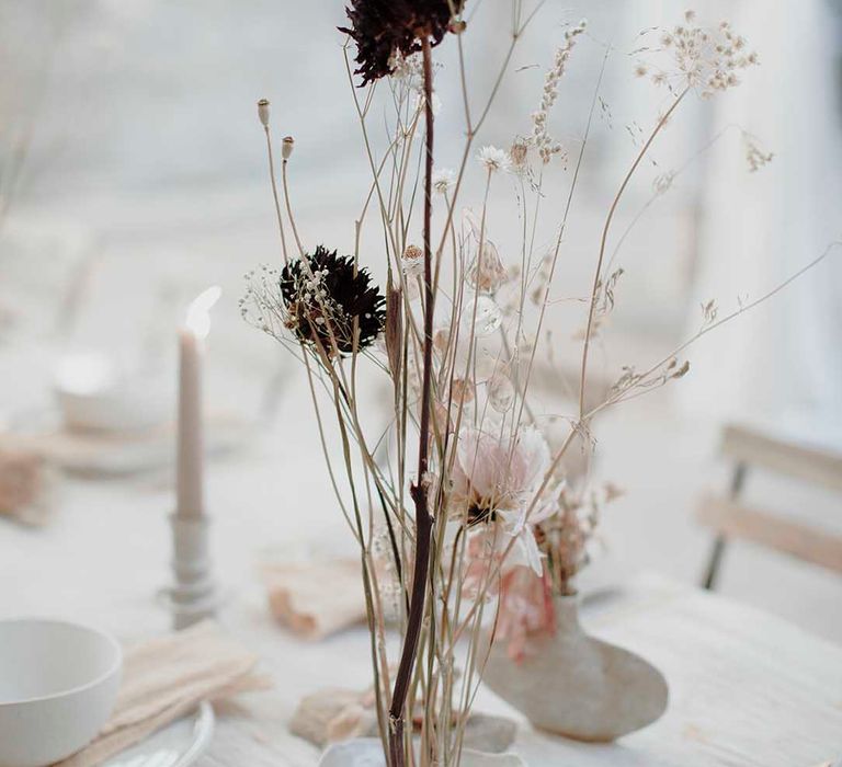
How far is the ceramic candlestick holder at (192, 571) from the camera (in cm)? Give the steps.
Opposite edges: (189, 518), (189, 626)
Actual span ~ 10.1 cm
Span in pixels = 626 - 518 = 108 px
Focal length ~ 1050 px
Depth = focal length * actual span / span in pixels = 1050 * 10.1 / 108 = 98.2 cm
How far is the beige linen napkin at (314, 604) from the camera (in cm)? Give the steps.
Opposite edges: (266, 598), (364, 598)
Actual span ~ 9.6 cm
Span in pixels = 364 - 266 = 98 px
Depth = focal length * actual span / span in pixels = 1050 * 9.6 / 98 = 102.9 cm
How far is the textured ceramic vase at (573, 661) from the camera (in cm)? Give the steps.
Opposite edges: (500, 642), (614, 741)
Actual span ~ 11.4 cm
Span in pixels = sqrt((614 - 500)**2 + (741 - 642)**2) = 151 px
Depth = focal length * actual span / span in pixels = 1050 * 11.4 / 151 = 79.3 cm
